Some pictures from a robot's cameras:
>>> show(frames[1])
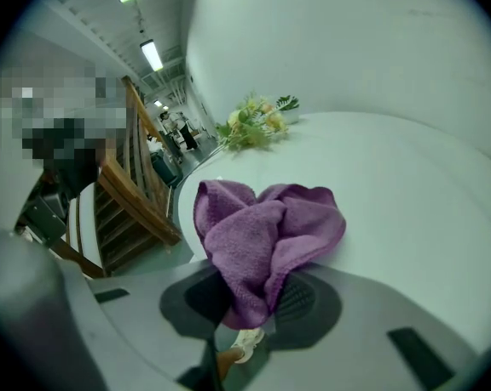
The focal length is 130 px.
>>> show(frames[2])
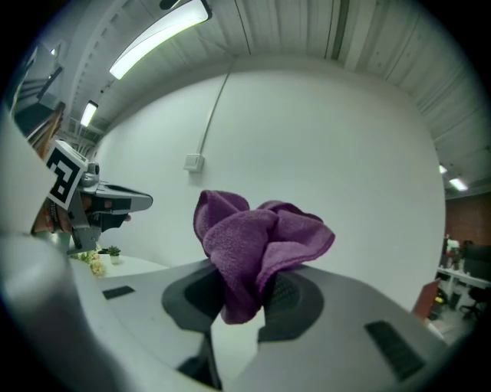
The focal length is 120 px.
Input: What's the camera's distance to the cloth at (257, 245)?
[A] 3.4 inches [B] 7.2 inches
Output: A
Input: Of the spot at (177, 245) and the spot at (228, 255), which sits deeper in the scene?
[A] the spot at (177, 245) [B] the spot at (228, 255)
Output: A
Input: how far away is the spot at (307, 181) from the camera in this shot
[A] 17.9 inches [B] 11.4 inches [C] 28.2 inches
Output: A
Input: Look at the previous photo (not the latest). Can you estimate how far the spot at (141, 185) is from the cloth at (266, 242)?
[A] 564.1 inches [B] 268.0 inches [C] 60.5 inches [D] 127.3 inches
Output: C
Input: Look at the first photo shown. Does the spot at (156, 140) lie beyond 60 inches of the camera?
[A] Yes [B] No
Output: A
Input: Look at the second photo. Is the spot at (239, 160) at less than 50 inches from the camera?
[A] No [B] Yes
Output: B
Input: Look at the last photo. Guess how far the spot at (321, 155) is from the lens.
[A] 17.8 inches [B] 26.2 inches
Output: A
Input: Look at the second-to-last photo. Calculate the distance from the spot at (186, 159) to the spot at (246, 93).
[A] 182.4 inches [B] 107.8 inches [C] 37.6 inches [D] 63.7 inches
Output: B
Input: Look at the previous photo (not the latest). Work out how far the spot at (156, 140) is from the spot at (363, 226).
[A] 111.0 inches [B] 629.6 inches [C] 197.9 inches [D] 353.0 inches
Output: A
